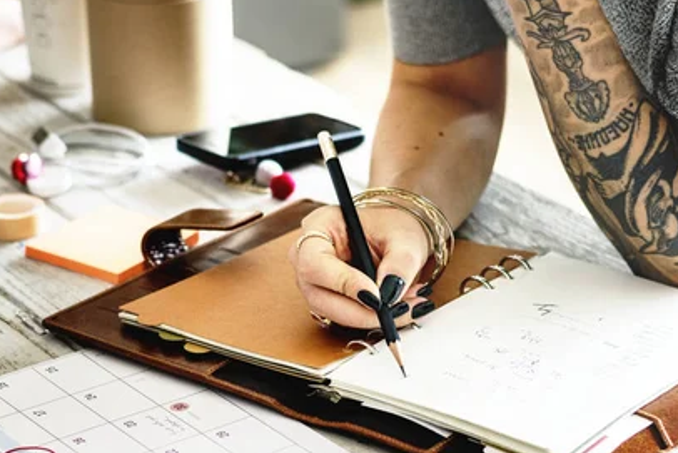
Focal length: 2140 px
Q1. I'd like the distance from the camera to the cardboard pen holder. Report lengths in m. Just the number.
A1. 1.289

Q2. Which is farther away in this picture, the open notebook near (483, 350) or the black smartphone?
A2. black smartphone

